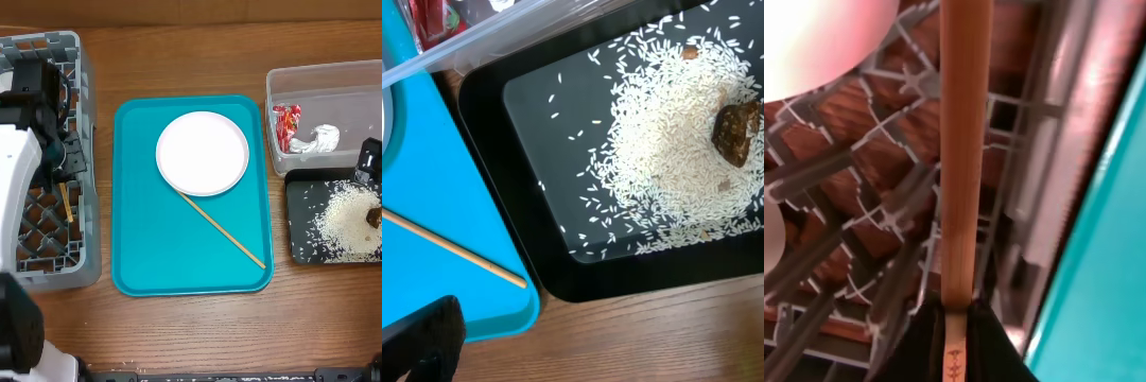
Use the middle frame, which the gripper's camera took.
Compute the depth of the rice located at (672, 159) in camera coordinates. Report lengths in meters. 0.246 m.
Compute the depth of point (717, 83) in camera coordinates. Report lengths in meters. 0.217 m.
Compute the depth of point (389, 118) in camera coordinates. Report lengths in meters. 0.306 m.
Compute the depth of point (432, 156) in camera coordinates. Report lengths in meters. 0.319 m.
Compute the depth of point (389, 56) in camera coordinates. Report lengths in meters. 0.285 m.
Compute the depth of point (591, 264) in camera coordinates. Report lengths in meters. 0.306 m.
